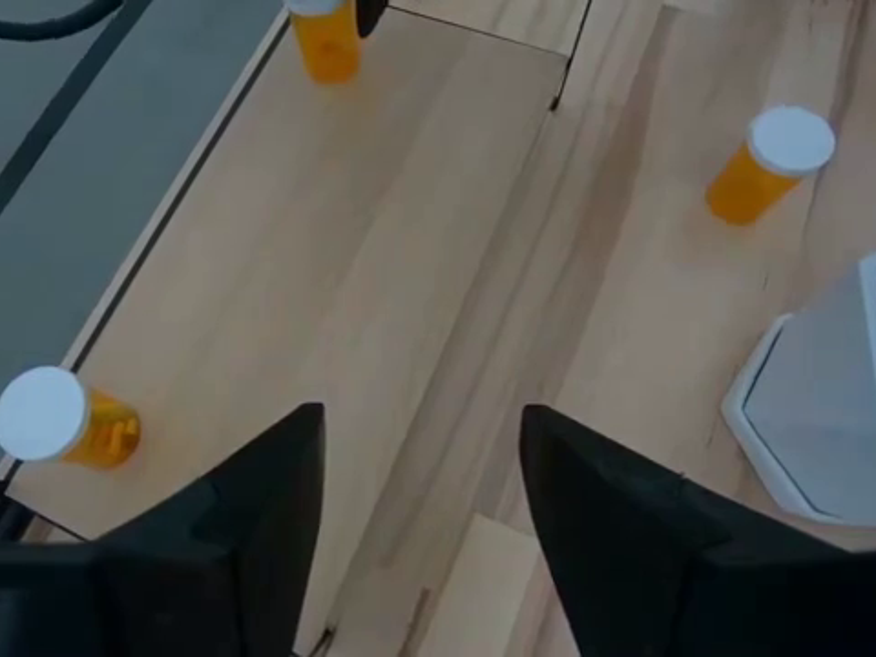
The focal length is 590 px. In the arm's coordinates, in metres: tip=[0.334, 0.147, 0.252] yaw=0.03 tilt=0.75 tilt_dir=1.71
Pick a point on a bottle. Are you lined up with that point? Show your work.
Bottle: at (325, 35)
Going straight down, the gripper lands at: (442, 535)
Offset right in the picture ≈ -0.060 m
Offset up in the picture ≈ 0.290 m
Picture right, in the arm's axes = (cos(yaw), sin(yaw)) = (cos(0.03), sin(0.03)) = (1.000, 0.030)
Picture up, in the arm's axes = (-sin(yaw), cos(yaw)) = (-0.030, 1.000)
Move = offset right × picture right + offset up × picture up = -0.060 × (1.000, 0.030) + 0.290 × (-0.030, 1.000) = (-0.069, 0.288) m
New position = tip + move = (0.334, 0.147) + (-0.069, 0.288) = (0.265, 0.435) m
Distance to move = √((-0.069)² + 0.288²) = 0.296 m
Lined up (within 0.02 m)? 0.296 ≥ 0.02, so no
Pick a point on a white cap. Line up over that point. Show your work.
White cap: at (41, 409)
Going straight down, the gripper lands at: (442, 535)
Offset right in the picture ≈ -0.185 m
Offset up in the picture ≈ 0.049 m
Picture right, in the arm's axes = (cos(yaw), sin(yaw)) = (cos(0.03), sin(0.03)) = (1.000, 0.030)
Picture up, in the arm's axes = (-sin(yaw), cos(yaw)) = (-0.030, 1.000)
Move = offset right × picture right + offset up × picture up = -0.185 × (1.000, 0.030) + 0.049 × (-0.030, 1.000) = (-0.186, 0.043) m
New position = tip + move = (0.334, 0.147) + (-0.186, 0.043) = (0.148, 0.190) m
Distance to move = √((-0.186)² + 0.043²) = 0.191 m
Lined up already (within 0.02 m)? 0.191 ≥ 0.02, so no
